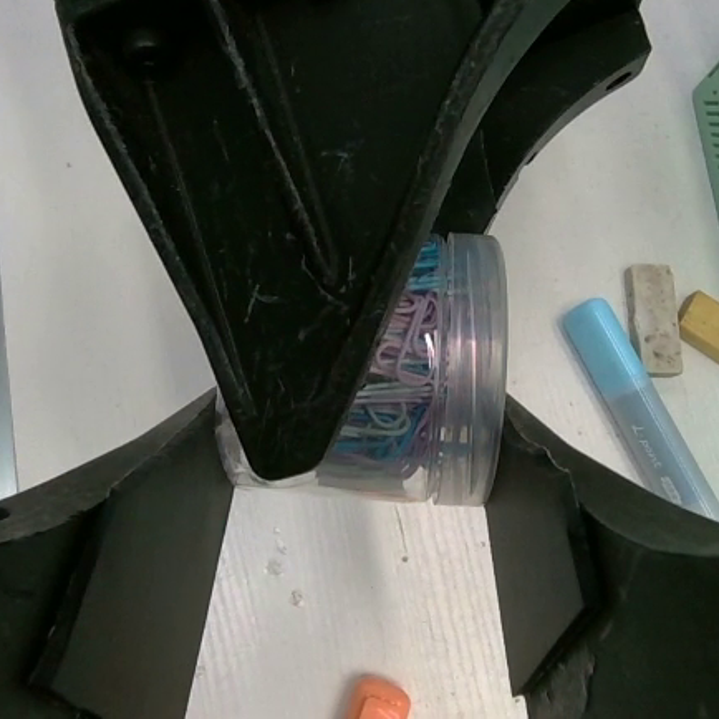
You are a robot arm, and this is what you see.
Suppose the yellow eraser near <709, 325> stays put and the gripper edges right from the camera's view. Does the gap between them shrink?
yes
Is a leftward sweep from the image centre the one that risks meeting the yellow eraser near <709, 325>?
no
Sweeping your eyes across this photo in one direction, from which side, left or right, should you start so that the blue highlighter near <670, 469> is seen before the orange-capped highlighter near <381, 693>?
right
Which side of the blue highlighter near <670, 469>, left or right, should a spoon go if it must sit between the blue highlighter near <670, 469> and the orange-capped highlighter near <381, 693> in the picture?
left
